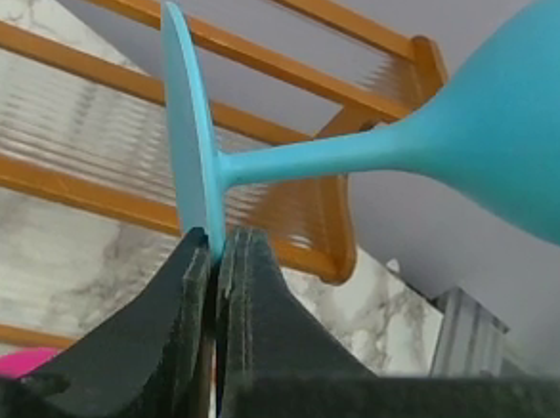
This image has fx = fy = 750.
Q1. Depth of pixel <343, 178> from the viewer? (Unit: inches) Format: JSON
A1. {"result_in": 26.1}

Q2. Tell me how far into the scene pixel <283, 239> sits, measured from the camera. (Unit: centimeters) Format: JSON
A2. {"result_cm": 65.4}

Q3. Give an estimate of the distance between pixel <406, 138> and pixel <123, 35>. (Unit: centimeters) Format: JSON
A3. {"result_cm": 71.3}

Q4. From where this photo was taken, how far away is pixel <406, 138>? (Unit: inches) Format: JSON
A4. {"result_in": 6.6}

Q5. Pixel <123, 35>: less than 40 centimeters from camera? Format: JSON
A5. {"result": false}

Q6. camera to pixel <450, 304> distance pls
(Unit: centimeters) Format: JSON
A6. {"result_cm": 93.2}

